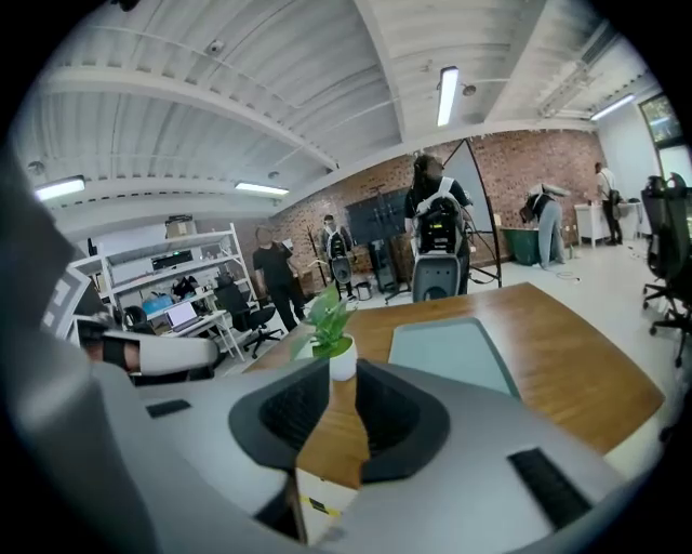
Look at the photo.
- camera range to the tray near (449, 352): 33.2 cm
- point-to-point distance the tray near (449, 352)–the spot at pixel (262, 165): 367.4 cm
- Euclidean the white pot near (342, 358)–the spot at pixel (443, 248): 104.8 cm
- the white pot near (342, 358) depth value: 34.1 cm
- Euclidean the spot at pixel (318, 341)–the spot at pixel (368, 355): 16.6 cm
- viewer distance to the spot at pixel (311, 130): 207.1 cm
- estimated depth of the spot at pixel (262, 165): 256.3 cm
- depth reading for the spot at pixel (368, 355): 43.1 cm
